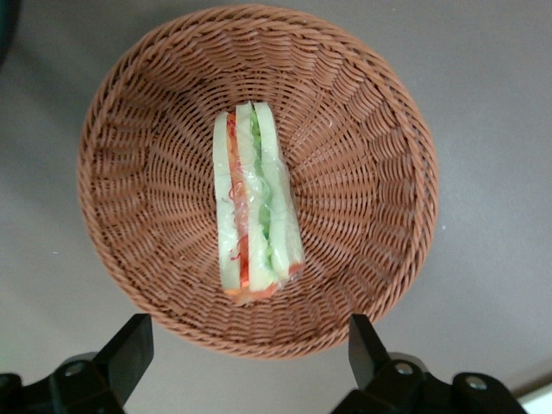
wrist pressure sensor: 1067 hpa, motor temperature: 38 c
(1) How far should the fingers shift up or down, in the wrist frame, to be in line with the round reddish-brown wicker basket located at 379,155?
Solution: 7.9 cm up
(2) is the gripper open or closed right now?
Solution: the gripper is open, with a wide gap between its two fingers.
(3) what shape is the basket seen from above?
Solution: it's round.
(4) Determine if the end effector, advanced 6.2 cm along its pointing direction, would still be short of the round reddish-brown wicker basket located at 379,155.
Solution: yep
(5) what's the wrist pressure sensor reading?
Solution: 1067 hpa
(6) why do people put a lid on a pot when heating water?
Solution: it keeps the heat in so the water boils faster.
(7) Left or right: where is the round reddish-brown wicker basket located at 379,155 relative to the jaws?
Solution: right
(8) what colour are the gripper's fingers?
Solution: black
